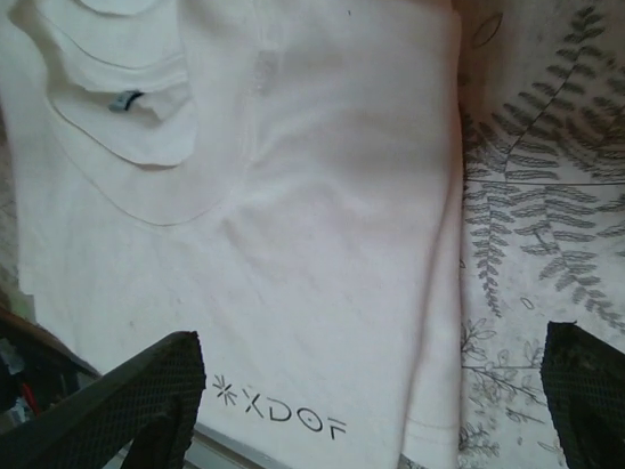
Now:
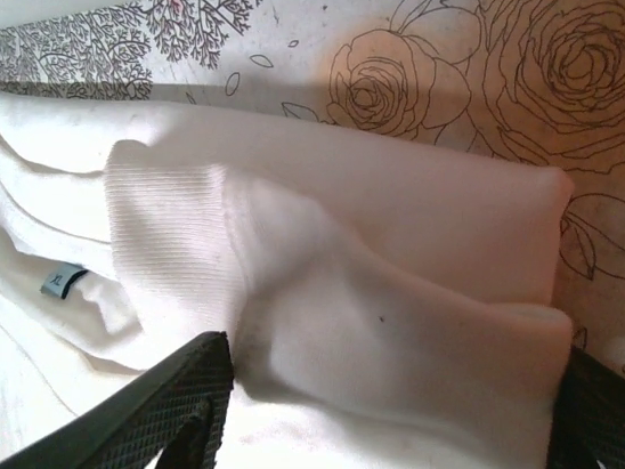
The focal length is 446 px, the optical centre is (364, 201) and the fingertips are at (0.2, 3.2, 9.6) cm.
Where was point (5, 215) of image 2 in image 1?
[78, 65]
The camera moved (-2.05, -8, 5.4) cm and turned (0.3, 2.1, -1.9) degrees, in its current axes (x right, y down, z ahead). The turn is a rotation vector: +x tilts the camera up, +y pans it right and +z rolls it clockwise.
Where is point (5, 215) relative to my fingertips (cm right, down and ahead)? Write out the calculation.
In image 1: (78, 65)
Lens distortion: small
Without the rotation = (78, 65) rotated by (-0.3, -2.1, 1.9) degrees = (60, 54)
Parallax in y = 54 − 215 = -161 px
Pixels from centre = 54 − 201 = -147 px
Depth = (focal length × move down − pixels from centre × move ahead) / parallax = (446 × (-8) − (-147) × 5.4) / (-161) = (-3568 − (-793.8)) / (-161) = -2774.2 / (-161) = 17.2 cm
Right of the camera ≈ -14.1 cm
Down from the camera ≈ 0.5 cm
Offset = (right, down, depth) − fingertips = (-14.1, 0.5, 17.2) − (0.2, 3.2, 9.6) = (-14.3, -2.7, 7.6) cm
Between the fingers? no
